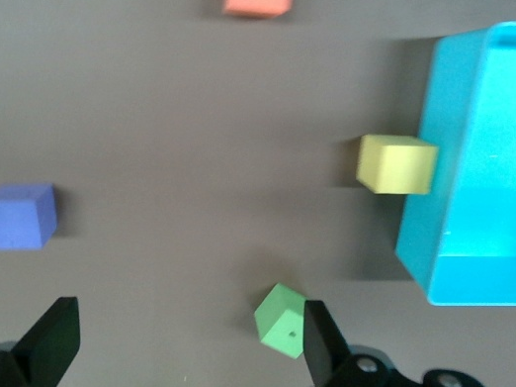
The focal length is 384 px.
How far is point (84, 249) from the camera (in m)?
0.520
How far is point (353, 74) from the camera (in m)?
0.473
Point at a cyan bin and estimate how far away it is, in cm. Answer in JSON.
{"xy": [479, 177], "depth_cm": 52.4}
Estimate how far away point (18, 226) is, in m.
0.441
